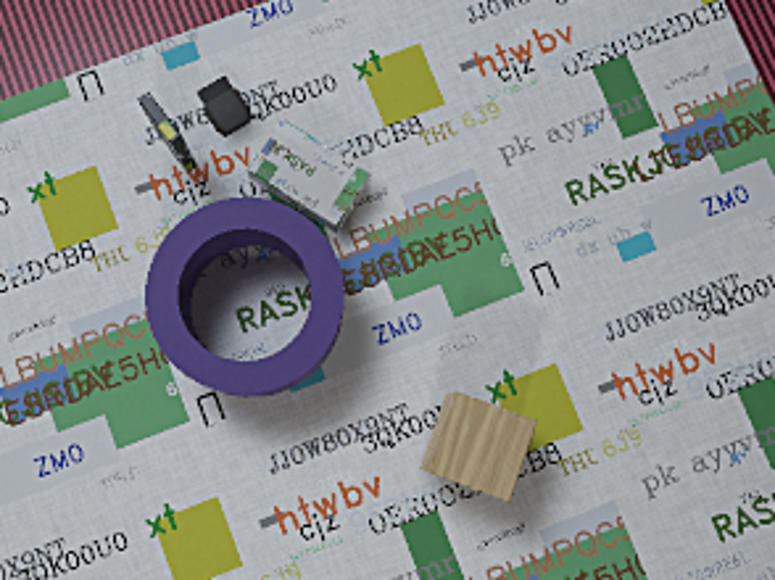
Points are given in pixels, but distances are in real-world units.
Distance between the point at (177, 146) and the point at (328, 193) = 0.094 m
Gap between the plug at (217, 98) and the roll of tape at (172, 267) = 0.053 m
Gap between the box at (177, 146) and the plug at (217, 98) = 0.023 m
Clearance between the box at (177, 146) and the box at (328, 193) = 0.034 m
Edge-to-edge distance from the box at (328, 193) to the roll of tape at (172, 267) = 0.010 m
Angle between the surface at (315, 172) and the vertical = 90°
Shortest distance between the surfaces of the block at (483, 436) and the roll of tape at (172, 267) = 0.074 m
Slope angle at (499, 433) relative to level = 0°
